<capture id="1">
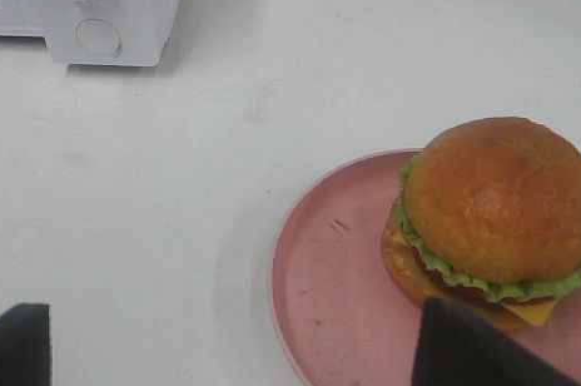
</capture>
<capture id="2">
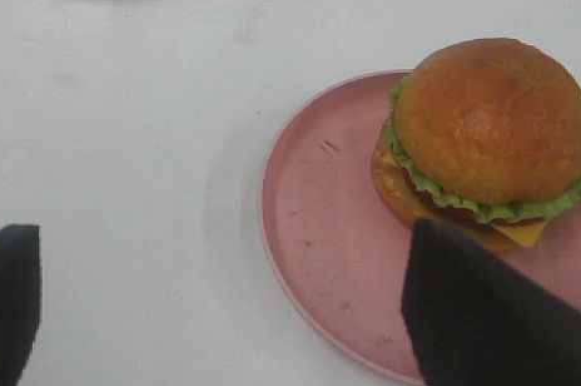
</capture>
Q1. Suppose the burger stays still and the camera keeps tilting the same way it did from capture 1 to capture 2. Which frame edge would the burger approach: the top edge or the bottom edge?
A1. The top edge

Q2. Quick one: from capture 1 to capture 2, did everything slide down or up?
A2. Up

